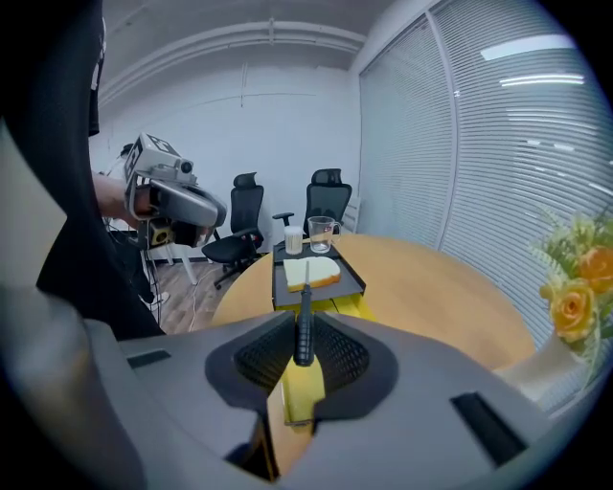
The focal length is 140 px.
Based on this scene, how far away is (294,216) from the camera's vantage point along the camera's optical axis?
1.80 m

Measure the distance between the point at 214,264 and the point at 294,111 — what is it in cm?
223.9

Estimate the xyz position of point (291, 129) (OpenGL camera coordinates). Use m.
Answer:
(-0.182, 1.295, -1.411)

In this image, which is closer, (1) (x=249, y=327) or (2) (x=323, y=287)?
(1) (x=249, y=327)

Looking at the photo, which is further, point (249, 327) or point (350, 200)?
point (350, 200)

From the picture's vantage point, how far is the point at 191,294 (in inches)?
50.30

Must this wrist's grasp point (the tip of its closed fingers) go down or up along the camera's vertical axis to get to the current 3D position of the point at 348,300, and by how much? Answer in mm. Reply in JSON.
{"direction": "down", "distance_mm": 98}

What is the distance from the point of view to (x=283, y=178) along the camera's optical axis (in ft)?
5.30

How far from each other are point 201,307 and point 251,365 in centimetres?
157.8

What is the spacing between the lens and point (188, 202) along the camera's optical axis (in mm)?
125

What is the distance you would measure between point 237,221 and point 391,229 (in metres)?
1.59

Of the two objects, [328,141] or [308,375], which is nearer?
[308,375]

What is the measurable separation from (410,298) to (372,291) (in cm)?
11.6

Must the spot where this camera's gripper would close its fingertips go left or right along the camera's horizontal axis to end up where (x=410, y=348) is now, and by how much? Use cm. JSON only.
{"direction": "right", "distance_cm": 5.1}

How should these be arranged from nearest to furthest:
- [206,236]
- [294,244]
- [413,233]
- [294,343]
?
[294,343] → [206,236] → [294,244] → [413,233]

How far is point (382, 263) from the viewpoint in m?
0.53

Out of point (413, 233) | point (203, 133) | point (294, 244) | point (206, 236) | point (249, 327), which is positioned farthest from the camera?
point (203, 133)

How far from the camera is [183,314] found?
3.353ft

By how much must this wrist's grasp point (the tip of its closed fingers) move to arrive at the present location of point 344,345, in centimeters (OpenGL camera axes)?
(2.7, -0.3, 4.0)

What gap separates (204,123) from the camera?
123.2 cm

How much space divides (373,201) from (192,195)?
1.51m

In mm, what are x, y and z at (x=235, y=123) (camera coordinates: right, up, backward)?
(-849, 1388, -1306)

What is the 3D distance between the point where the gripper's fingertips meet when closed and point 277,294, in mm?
211

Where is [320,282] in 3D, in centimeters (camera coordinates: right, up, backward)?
(2.9, -9.3, -31.9)

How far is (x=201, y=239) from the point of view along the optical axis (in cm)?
18.6

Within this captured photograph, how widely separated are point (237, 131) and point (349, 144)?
1.34 meters

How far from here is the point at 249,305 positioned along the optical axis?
0.34m
